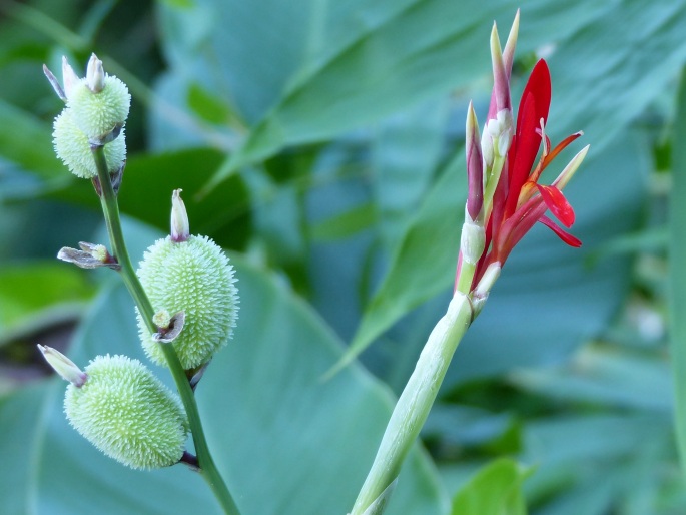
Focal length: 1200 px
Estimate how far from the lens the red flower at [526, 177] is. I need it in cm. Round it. 28
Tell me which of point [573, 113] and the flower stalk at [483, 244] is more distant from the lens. point [573, 113]
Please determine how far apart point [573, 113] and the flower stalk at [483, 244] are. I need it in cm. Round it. 15
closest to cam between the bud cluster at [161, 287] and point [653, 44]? bud cluster at [161, 287]
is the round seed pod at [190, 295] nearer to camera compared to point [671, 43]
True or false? True
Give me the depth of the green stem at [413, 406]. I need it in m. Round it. 0.27
